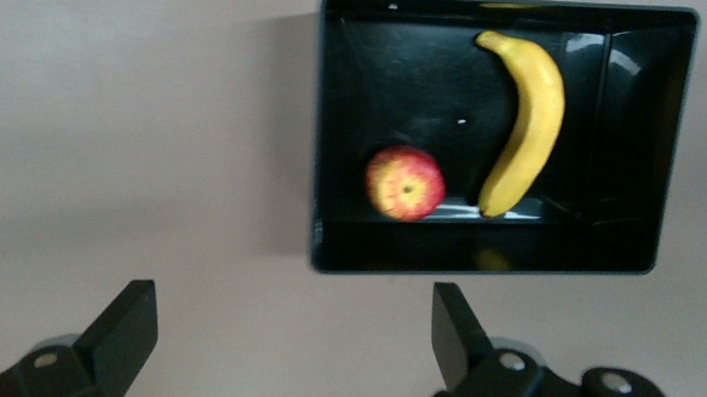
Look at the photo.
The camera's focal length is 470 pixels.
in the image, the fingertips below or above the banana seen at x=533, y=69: Below.
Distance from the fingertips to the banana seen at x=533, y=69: 38.0 cm.
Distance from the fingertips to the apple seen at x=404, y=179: 28.5 cm.
